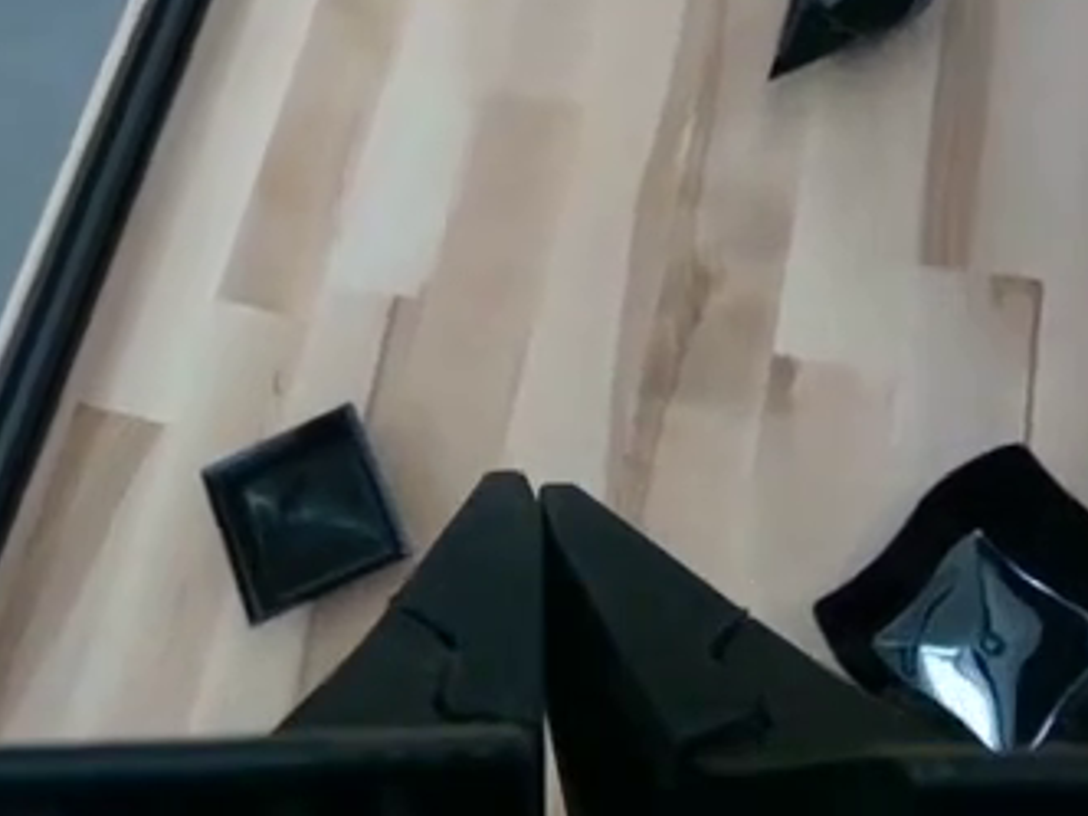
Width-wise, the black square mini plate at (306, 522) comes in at 5.8cm.
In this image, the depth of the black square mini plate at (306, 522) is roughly 38.4cm.
